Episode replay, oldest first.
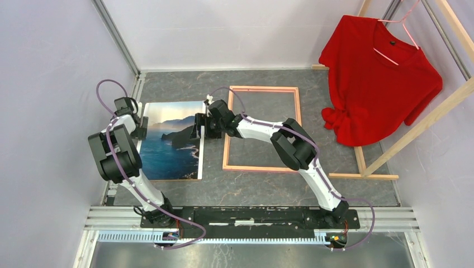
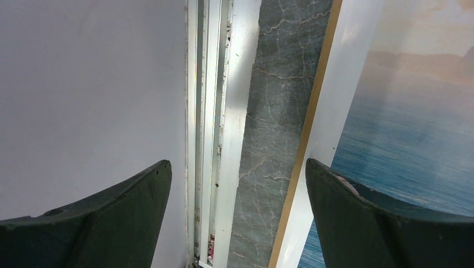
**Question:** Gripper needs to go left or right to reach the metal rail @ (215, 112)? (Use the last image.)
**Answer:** left

